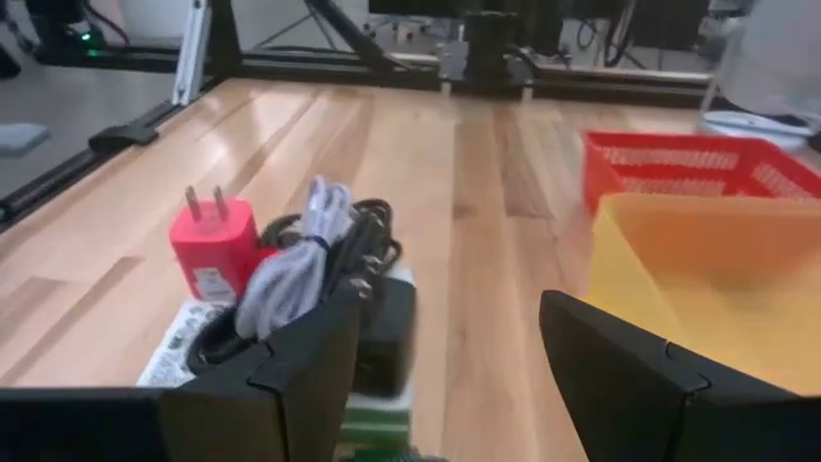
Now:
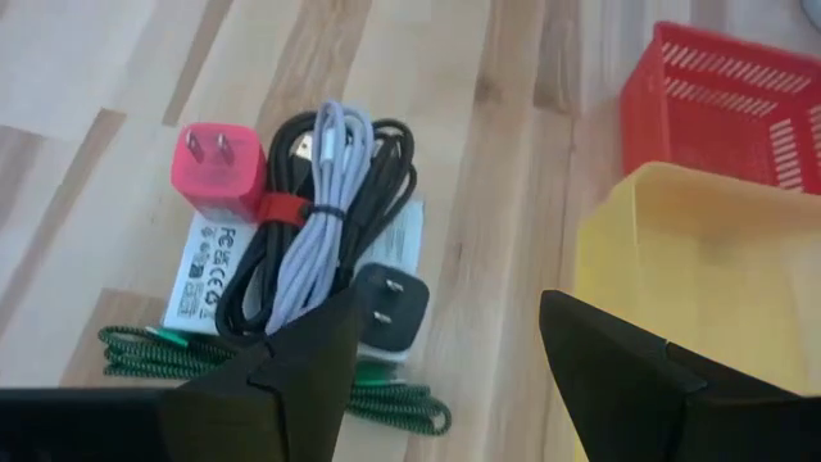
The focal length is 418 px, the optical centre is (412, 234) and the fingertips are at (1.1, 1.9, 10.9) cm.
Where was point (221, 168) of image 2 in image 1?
[215, 223]
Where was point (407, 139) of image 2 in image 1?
[388, 212]
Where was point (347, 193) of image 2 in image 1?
[329, 231]
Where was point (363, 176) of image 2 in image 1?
[346, 227]
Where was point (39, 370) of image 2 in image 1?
out of view
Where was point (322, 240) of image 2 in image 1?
[303, 254]
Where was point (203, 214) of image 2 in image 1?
[194, 292]
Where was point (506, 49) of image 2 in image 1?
[472, 185]
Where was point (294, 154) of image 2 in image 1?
[284, 233]
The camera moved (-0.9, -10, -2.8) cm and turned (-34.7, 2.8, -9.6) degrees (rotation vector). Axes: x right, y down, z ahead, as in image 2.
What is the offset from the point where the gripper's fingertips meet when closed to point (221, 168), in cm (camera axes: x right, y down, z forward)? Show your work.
Match in image 1: (215, 223)
Lens distortion: small
Corrected for the turn = (215, 223) rotated by (34.7, -2.8, 9.6) degrees = (162, -127)
Shift in y = -127 − 168 = -295 px
Pixels from centre = -127 − 234 = -361 px
Depth = (focal length × move down − pixels from centre × move ahead) / shift = (418 × (-10) − (-361) × (-2.8)) / (-295) = (-4180 − 1010.8) / (-295) = -5190.8 / (-295) = 17.6 cm
Right of the camera = (x − centre x) × depth / focal length = (221 − 412) × 17.6 / 418 = -8.0 cm
Down from the camera = (y − centre y) × depth / focal length = (168 − 234) × 17.6 / 418 = -2.8 cm
From the fingertips = (right, down, depth) − fingertips = (-8.0, -2.8, 17.6) − (1.1, 1.9, 10.9) = (-9.1, -4.7, 6.7) cm
Would closing now pinch that exact spot? no
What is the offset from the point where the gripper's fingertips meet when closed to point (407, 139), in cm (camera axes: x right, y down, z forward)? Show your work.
Match in image 1: (388, 212)
Lens distortion: small
Corrected for the turn = (388, 212) rotated by (34.7, -2.8, 9.6) degrees = (389, -96)
Shift in y = -96 − 139 = -235 px
Pixels from centre = -96 − 234 = -330 px
Depth = (focal length × move down − pixels from centre × move ahead) / shift = (418 × (-10) − (-330) × (-2.8)) / (-235) = (-4180 − 924) / (-235) = -5104 / (-235) = 21.7 cm
Right of the camera = (x − centre x) × depth / focal length = (407 − 412) × 21.7 / 418 = -0.3 cm
Down from the camera = (y − centre y) × depth / focal length = (139 − 234) × 21.7 / 418 = -4.9 cm
From the fingertips = (right, down, depth) − fingertips = (-0.3, -4.9, 21.7) − (1.1, 1.9, 10.9) = (-1.4, -6.8, 10.8) cm
Would closing now pinch that exact spot? no
